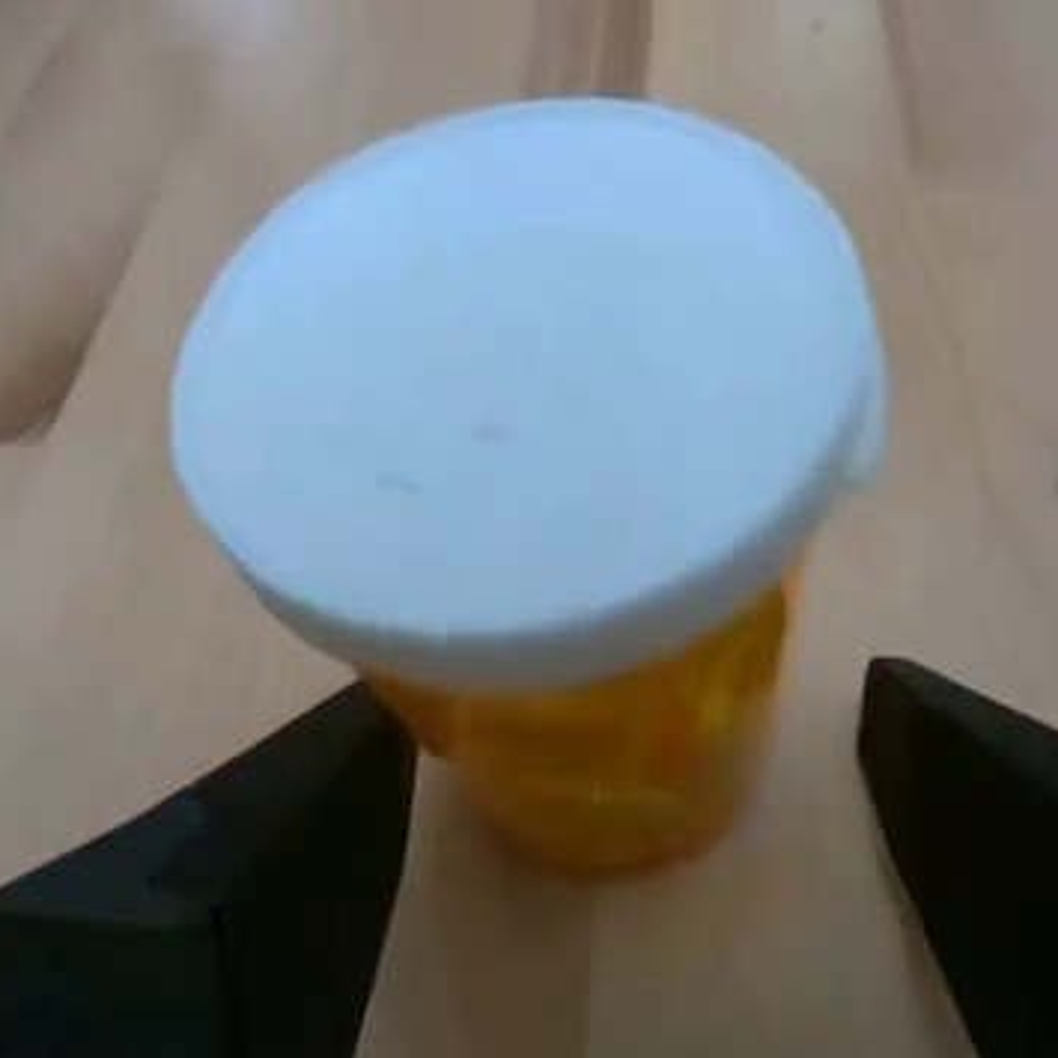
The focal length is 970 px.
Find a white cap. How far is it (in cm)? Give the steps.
Location: (531, 382)
Endpoints: (184, 476), (872, 317)
Apparent size = √((872 - 184)² + (476 - 317)²) = 706 px
True size ≈ 4.2 cm
Depth = focal length · true size / apparent size = 970 · 4.2 / 706 = 5.8 cm
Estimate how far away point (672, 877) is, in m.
0.096
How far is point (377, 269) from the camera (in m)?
0.062
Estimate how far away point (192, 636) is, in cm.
11.9
